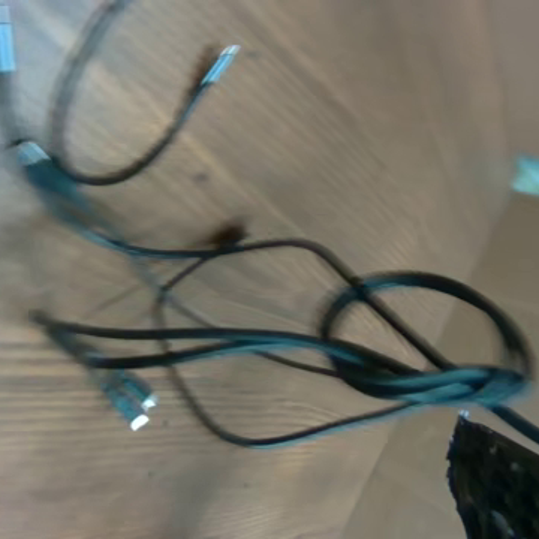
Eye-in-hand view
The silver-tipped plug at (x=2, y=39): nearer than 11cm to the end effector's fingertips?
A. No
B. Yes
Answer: A
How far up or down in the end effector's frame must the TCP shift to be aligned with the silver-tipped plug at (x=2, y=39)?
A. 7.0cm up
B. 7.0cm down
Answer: A
